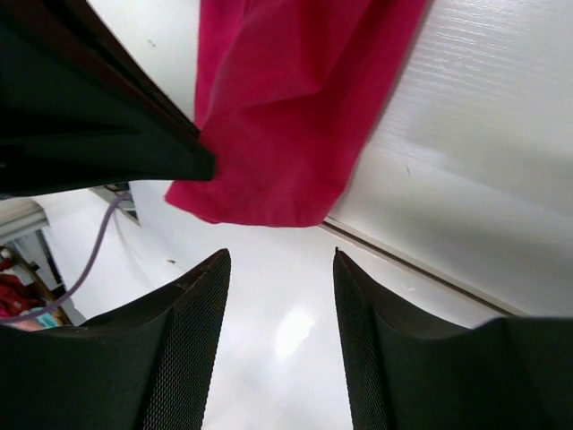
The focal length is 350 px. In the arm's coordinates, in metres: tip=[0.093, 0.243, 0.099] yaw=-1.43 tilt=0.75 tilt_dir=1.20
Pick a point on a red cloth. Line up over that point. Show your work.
Red cloth: at (297, 75)
Going straight down, the gripper lands at: (378, 187)
Gap right in the image ≈ -0.032 m
Gap up in the image ≈ 0.063 m
Image right, in the arm's axes = (cos(yaw), sin(yaw)) = (cos(-1.43), sin(-1.43)) = (0.140, -0.990)
Image up, in the arm's axes = (-sin(yaw), cos(yaw)) = (0.990, 0.140)
Move = gap right × image right + gap up × image up = -0.032 × (0.140, -0.990) + 0.063 × (0.990, 0.140) = (0.058, 0.041) m
New position = tip + move = (0.093, 0.243) + (0.058, 0.041) = (0.151, 0.284) m
Length of the move = √(0.058² + 0.041²) = 0.071 m
Lined up before moving (within 0.02 m)? 0.071 ≥ 0.02, so no
